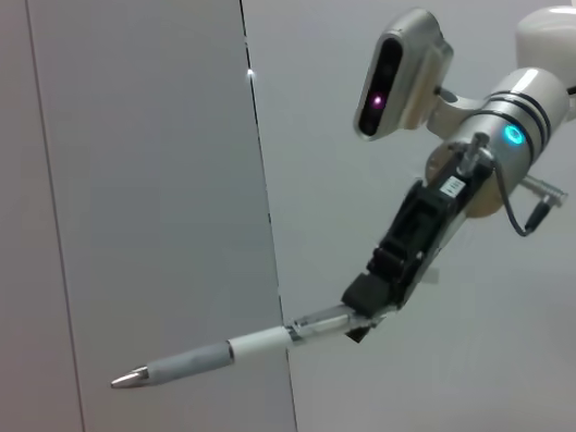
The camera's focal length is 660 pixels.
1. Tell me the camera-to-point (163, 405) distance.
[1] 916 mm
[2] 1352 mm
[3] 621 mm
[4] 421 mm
3
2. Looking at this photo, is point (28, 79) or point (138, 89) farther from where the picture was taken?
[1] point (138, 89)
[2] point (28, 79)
1
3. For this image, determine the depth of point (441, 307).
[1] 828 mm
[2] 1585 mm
1
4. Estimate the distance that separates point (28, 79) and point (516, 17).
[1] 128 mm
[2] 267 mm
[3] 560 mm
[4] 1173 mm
3
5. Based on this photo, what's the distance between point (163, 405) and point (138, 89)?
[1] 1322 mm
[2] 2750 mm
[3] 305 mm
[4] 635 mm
3
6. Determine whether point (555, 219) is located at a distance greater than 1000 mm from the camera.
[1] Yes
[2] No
2
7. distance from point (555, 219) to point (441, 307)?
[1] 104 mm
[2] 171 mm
2
